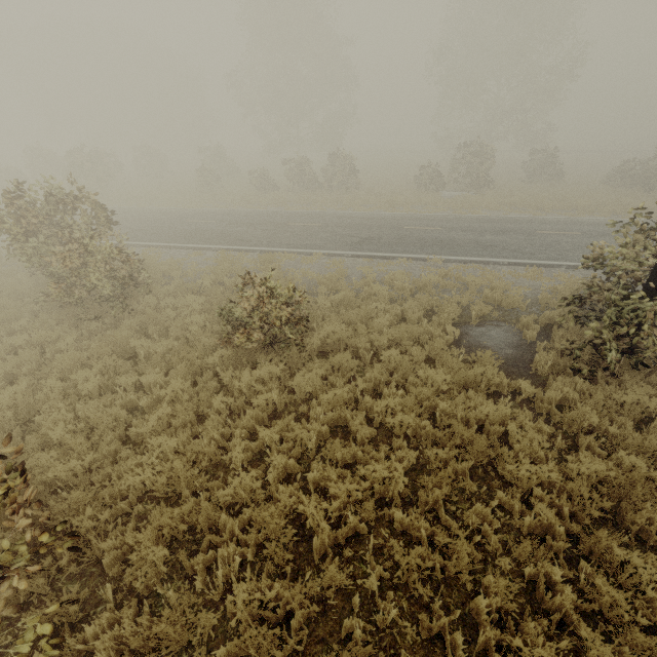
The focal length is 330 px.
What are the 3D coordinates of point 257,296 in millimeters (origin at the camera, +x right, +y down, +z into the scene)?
(-1436, -651, 6613)

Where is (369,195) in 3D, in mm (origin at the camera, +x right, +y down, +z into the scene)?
(2887, -9466, 23391)

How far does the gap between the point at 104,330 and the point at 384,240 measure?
10.8m

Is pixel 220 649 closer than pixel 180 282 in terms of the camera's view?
Yes

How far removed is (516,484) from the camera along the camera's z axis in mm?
4922

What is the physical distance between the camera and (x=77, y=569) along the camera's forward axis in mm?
4012

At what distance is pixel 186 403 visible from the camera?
20.2 ft

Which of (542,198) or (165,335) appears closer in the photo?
(165,335)

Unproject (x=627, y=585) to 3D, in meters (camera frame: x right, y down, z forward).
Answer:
(3.59, 3.09, 3.94)

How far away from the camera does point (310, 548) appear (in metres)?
4.36

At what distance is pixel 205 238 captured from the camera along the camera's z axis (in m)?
15.3

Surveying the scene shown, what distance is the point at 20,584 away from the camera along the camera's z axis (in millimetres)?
3295

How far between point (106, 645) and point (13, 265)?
14.8 m

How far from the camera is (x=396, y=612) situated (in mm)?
3777

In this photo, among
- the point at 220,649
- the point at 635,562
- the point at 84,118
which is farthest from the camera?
the point at 84,118

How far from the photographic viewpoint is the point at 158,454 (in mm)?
5469

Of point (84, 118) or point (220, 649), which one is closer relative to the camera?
point (220, 649)

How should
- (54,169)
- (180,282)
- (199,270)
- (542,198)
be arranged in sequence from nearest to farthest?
(180,282), (199,270), (542,198), (54,169)

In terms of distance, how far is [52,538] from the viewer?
3.73 meters
